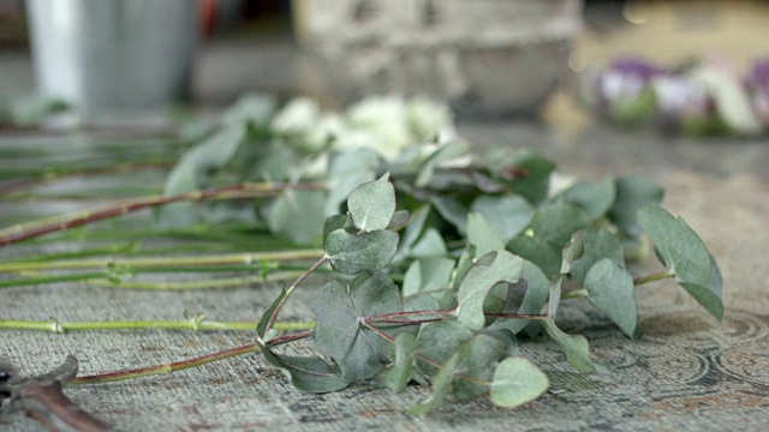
Input: What distance is the blurred purple flower near (x=625, y=79) from the camera at?
Output: about 1.713 metres
Input: Please verify whether the lens is less than 0.3 metres from the round green leaf near (x=613, y=294).
Output: no
Input: Who is nearer to the camera, the leafy stem near (x=186, y=364) or the white flower cluster?
Output: the leafy stem
Input: the depth at the eucalyptus leaf near (x=684, y=256)?
Output: about 0.772 metres
Input: I need the actual distance from the eucalyptus leaf near (x=684, y=256) to the round green leaf near (x=613, y=294), not the on-screen one.
Output: about 0.042 metres
